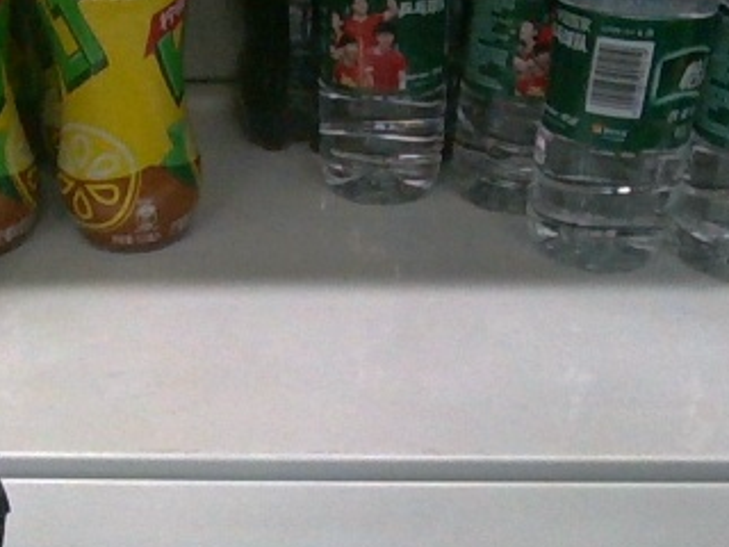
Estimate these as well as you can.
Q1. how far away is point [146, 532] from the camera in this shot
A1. Around 29.8 cm.

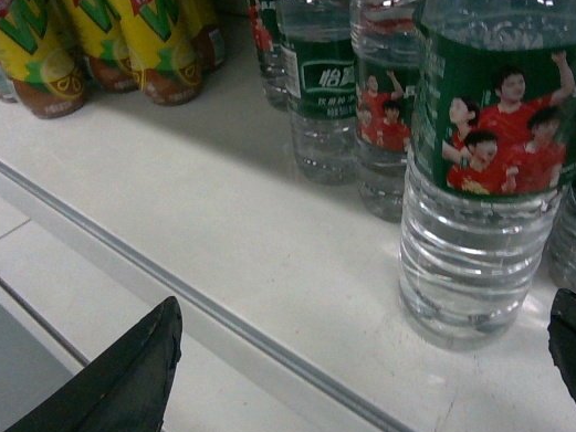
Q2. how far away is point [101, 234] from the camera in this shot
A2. Around 33.6 cm.

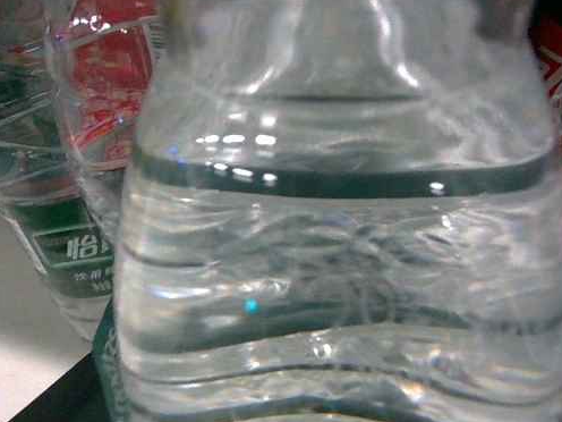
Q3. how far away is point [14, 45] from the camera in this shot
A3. Around 13.2 cm.

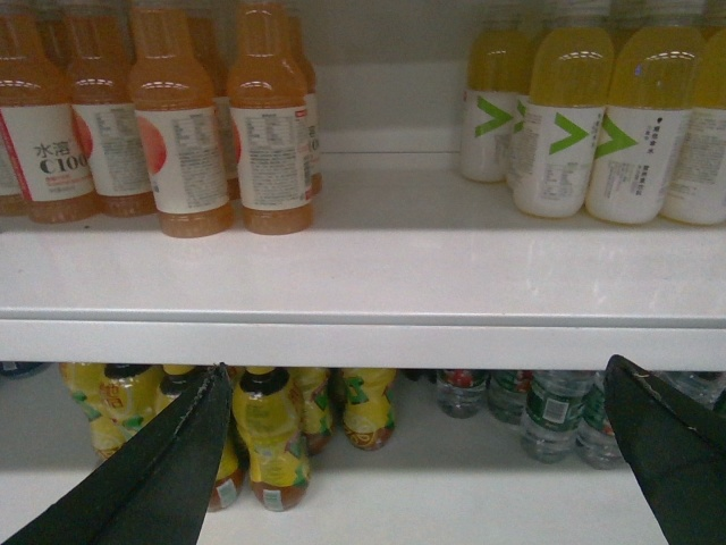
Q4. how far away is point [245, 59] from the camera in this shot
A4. Around 34.4 cm.

